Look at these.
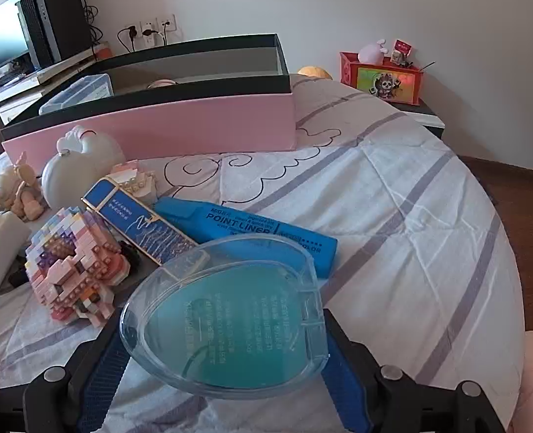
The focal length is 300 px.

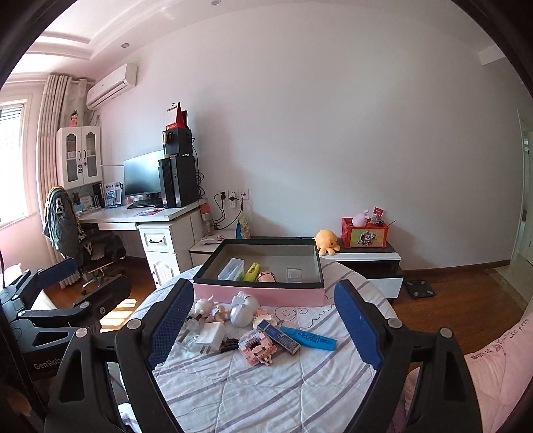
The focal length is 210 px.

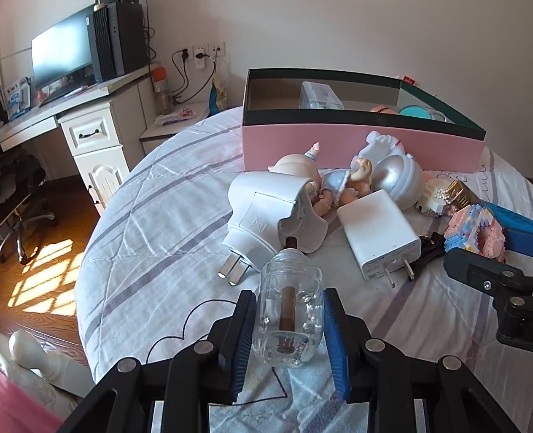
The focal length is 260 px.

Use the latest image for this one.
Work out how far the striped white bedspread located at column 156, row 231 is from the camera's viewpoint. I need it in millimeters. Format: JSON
{"estimate_mm": 179}

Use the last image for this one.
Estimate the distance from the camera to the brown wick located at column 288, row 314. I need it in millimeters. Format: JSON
{"estimate_mm": 104}

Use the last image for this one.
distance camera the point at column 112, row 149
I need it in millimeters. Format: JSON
{"estimate_mm": 922}

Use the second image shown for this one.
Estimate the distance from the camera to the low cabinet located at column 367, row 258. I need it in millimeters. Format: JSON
{"estimate_mm": 1191}

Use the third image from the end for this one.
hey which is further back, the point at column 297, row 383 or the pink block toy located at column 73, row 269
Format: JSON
{"estimate": "pink block toy located at column 73, row 269"}

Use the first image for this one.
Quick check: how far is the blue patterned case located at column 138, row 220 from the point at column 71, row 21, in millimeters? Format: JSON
{"estimate_mm": 1403}

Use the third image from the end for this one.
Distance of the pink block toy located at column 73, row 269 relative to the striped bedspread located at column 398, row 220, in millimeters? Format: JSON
{"estimate_mm": 172}

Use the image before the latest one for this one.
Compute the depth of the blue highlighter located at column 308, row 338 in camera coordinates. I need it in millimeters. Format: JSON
{"estimate_mm": 300}

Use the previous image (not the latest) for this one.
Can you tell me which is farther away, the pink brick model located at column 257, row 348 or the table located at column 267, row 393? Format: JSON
{"estimate": "pink brick model"}

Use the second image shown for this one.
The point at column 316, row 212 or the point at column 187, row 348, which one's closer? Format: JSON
{"estimate": "point at column 187, row 348"}

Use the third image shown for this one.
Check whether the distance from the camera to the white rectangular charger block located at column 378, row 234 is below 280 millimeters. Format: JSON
{"estimate": true}

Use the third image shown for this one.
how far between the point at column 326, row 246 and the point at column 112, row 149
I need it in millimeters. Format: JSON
{"estimate_mm": 1063}

